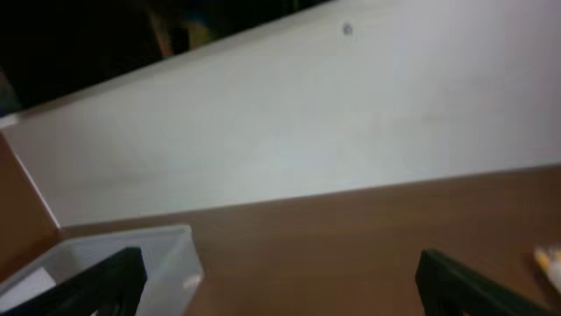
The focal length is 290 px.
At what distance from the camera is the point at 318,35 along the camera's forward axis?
21.65 inches

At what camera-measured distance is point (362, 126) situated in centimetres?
59.4

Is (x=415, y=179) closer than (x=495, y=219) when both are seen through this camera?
No

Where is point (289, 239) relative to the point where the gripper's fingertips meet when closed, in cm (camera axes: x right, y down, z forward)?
(2.2, 12.0, 44.3)

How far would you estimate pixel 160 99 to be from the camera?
686 millimetres

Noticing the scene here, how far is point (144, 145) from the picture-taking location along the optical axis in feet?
2.46

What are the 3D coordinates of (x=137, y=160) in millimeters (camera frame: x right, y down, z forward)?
(-384, 9, 774)

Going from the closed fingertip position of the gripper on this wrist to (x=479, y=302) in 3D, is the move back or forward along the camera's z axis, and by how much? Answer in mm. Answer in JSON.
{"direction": "back", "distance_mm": 29}

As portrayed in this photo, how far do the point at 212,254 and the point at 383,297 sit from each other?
33.1cm

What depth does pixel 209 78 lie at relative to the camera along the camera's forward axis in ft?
2.09

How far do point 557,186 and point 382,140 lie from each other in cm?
28.7

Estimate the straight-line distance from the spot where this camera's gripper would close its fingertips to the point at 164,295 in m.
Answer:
0.38

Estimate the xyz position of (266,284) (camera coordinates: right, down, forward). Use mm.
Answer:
(-19, 199, 443)

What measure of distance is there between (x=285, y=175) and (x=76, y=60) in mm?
620

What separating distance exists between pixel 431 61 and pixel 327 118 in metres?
0.22

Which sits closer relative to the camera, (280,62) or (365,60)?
(365,60)

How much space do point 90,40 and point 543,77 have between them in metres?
0.96

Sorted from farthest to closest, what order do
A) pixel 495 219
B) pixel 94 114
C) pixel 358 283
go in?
1. pixel 94 114
2. pixel 495 219
3. pixel 358 283

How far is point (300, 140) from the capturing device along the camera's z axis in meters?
0.64

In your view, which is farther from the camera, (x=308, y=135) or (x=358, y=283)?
(x=308, y=135)

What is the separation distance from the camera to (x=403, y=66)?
0.53 m

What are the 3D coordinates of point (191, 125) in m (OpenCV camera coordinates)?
(-0.210, -0.075, 0.693)

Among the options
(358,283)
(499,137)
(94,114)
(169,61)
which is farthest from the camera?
(94,114)

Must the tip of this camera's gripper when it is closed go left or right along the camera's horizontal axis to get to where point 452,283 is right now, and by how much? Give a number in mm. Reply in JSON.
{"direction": "right", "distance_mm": 47}

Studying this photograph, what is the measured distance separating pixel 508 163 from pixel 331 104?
0.36 meters

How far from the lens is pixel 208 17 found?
607 millimetres

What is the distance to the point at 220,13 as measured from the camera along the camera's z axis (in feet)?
1.96
